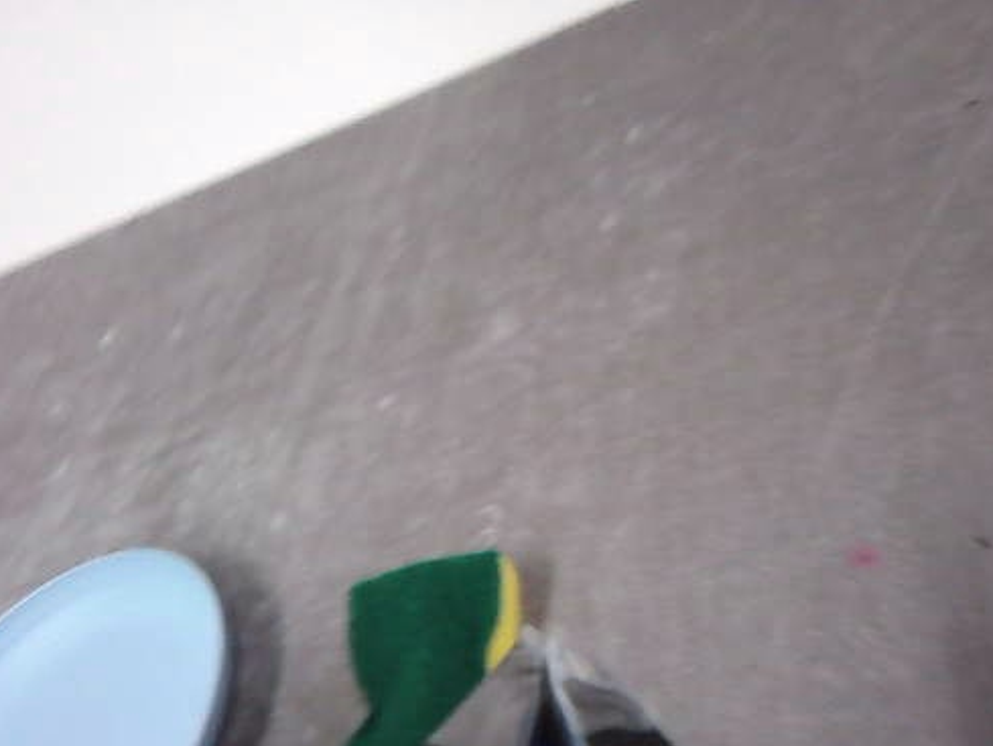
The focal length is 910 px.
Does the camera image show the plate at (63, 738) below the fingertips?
yes
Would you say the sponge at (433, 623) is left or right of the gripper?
left
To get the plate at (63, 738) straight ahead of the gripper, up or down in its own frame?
down
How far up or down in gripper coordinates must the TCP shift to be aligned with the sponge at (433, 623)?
9.7cm down
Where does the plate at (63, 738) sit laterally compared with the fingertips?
22.1cm to the left
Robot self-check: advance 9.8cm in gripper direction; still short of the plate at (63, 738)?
yes
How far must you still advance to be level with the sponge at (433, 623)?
17.9cm
